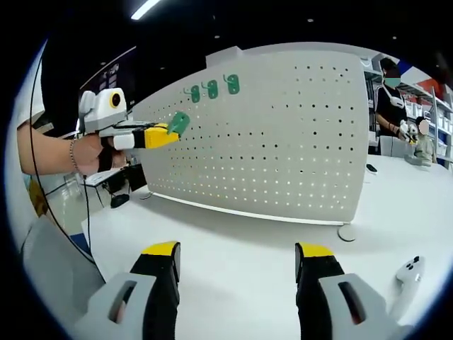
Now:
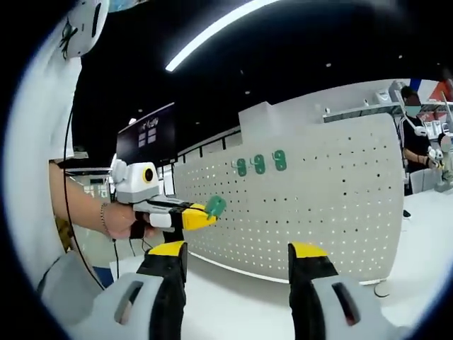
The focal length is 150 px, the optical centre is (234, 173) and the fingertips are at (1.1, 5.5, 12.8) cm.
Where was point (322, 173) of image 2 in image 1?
[276, 99]
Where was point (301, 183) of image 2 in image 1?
[254, 107]
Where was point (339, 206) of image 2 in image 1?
[295, 144]
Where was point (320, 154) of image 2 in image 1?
[275, 79]
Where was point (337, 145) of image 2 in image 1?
[294, 72]
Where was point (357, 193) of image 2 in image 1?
[316, 133]
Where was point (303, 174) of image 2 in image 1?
[256, 98]
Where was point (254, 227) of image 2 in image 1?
[208, 156]
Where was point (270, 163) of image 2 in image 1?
[223, 87]
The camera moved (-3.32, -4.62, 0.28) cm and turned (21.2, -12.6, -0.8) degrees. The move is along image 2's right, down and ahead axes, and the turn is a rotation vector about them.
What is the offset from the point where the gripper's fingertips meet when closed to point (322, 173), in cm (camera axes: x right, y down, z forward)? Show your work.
In image 1: (276, 99)
Lens distortion: too large to triangulate
Depth by eye: about 25.9 cm
Right of the camera: about 17.2 cm
Down from the camera: about 0.0 cm
From the fingertips = (right, down, depth) - fingertips = (17.2, 0.0, 25.9) - (1.1, 5.5, 12.8) = (16.1, -5.5, 13.1) cm
Would the fingertips close on that exact spot? no
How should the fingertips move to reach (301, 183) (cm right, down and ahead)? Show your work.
In image 1: (254, 107)
Lens distortion: too large to triangulate
Depth by eye: about 28.7 cm
Right of the camera: about 13.6 cm
Down from the camera: about 2.0 cm
From the fingertips = (right, down, depth) - fingertips = (13.6, 2.0, 28.7) - (1.1, 5.5, 12.8) = (12.5, -3.5, 15.9) cm
Would the fingertips close on that exact spot? no
